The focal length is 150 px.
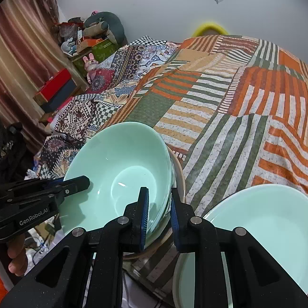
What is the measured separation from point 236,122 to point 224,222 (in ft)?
0.511

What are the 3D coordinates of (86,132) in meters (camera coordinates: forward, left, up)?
(0.579, 0.290, 0.092)

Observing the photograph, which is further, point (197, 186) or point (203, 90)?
point (203, 90)

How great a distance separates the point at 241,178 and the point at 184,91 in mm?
220

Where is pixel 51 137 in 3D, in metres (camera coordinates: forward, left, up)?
(0.551, 0.470, 0.080)

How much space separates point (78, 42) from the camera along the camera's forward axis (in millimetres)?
1059

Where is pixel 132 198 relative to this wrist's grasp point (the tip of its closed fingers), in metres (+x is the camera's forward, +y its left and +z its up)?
(0.036, 0.029, -0.013)

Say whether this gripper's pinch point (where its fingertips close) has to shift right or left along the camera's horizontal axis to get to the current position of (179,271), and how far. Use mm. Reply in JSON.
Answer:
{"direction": "right", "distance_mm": 22}

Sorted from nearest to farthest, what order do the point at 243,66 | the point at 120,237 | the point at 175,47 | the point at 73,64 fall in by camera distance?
1. the point at 120,237
2. the point at 243,66
3. the point at 175,47
4. the point at 73,64

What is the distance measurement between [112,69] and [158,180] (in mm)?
845

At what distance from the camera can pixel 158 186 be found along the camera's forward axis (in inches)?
5.88

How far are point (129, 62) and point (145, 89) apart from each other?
53.4 centimetres

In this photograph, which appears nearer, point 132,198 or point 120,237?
point 120,237

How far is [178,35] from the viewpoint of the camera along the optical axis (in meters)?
1.094

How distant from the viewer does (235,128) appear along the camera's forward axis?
0.645 feet

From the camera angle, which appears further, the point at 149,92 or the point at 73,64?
the point at 73,64

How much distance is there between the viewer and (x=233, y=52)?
14.52 inches

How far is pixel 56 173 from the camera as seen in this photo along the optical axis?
483 mm

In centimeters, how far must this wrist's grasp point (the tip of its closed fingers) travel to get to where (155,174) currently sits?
3.5

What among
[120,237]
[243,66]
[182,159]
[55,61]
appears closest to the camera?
[120,237]

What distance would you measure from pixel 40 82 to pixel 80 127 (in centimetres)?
114.8

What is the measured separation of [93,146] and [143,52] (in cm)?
79.3

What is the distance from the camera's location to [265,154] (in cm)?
15.0

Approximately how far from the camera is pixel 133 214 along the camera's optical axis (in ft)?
0.282

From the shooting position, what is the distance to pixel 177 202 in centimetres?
9.6

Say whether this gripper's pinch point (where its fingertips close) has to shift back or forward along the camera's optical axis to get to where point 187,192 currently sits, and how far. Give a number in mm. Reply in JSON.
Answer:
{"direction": "forward", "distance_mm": 53}

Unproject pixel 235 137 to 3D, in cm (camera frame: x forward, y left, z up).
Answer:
(18.6, -11.7, 2.4)
